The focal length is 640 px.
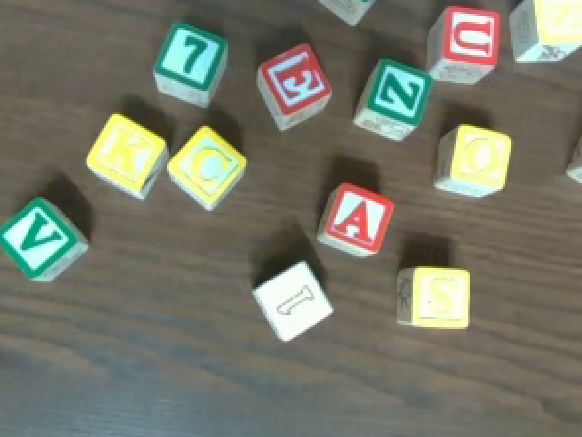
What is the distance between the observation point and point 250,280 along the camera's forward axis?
347 millimetres

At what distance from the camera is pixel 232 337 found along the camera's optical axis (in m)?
0.342

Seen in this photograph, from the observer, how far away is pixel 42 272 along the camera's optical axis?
0.306m

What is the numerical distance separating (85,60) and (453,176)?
20.7cm

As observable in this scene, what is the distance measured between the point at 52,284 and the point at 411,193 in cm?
20.3

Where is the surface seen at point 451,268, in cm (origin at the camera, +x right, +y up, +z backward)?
(9.0, -2.9, -36.1)

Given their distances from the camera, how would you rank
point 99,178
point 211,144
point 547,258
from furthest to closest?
point 547,258 → point 99,178 → point 211,144

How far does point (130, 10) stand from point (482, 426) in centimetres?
30.2

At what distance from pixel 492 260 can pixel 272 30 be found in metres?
0.180

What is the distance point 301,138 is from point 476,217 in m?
0.109

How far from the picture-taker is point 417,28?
1.233 ft

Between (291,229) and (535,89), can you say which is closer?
(291,229)

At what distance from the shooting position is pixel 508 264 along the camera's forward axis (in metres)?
0.365

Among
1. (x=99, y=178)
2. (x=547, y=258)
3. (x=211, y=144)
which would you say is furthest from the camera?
(x=547, y=258)

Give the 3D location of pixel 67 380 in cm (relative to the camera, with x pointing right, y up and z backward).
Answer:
(-11.8, -8.5, -32.9)

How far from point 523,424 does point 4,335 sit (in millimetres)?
287

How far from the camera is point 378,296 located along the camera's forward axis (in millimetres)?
354

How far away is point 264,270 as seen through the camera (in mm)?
348

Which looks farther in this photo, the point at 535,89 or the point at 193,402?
the point at 535,89

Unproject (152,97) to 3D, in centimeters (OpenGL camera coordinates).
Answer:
(-7.6, 6.6, -35.2)

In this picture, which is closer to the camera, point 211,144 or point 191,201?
point 211,144

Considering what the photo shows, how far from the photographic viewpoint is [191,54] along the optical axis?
327 millimetres

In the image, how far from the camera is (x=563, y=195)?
374 millimetres
